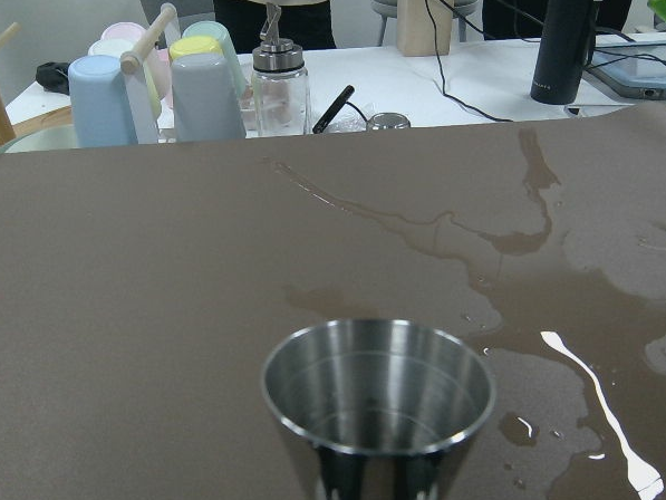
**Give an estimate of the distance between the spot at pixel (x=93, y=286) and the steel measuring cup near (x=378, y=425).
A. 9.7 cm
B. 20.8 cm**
B

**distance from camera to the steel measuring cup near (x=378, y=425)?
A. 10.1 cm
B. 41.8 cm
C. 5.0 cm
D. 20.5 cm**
D

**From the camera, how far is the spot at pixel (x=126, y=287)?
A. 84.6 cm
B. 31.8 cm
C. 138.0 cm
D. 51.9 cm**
B

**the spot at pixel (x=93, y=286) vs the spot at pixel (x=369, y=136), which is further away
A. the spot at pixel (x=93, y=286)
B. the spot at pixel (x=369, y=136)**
B

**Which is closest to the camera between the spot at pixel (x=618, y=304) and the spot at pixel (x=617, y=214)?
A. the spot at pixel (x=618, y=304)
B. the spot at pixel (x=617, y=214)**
A

